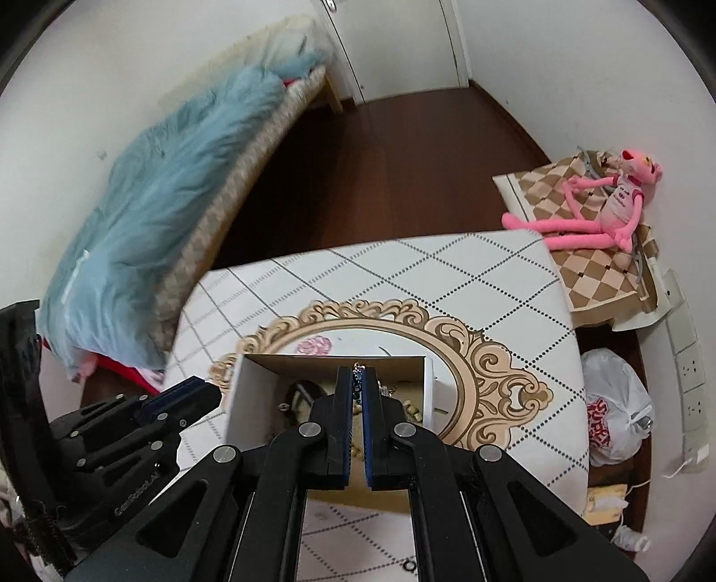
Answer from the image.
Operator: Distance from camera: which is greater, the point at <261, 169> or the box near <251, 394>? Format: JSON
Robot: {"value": "point at <261, 169>"}
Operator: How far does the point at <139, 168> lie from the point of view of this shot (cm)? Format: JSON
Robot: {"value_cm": 117.0}
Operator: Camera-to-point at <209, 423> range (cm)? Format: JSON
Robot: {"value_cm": 30.4}
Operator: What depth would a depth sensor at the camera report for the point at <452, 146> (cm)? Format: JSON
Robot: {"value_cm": 115.9}
